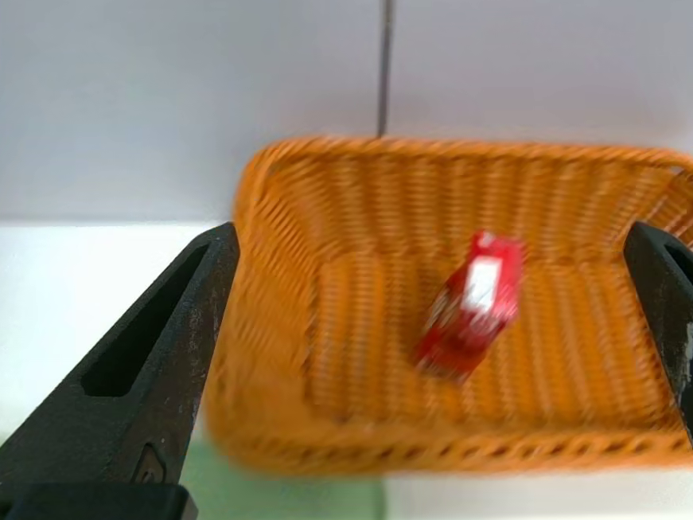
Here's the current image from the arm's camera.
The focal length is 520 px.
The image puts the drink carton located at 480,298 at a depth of 24.0 cm.
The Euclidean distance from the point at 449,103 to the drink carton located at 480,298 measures 12.9 cm.
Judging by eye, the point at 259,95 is 30.9 cm from the camera.
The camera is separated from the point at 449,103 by 30.5 cm.
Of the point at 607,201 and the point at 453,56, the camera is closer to the point at 453,56.
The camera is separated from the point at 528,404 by 30.8 cm.
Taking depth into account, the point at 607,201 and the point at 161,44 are 28.9 cm apart.
